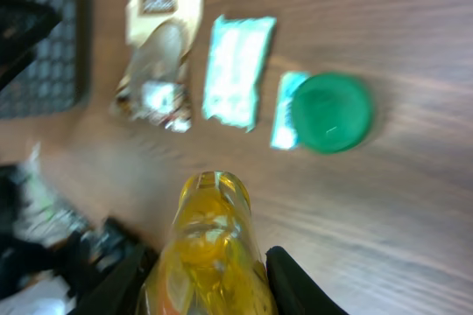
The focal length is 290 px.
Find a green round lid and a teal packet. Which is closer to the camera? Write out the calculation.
Green round lid: at (332, 104), depth: about 22.2 cm
Teal packet: at (241, 36), depth: about 32.9 cm
Comparison: 22.2 < 32.9
Answer: green round lid
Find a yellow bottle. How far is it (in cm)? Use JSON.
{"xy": [208, 279], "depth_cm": 8.1}
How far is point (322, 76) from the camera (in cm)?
22.4
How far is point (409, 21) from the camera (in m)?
0.251
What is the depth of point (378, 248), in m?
0.290
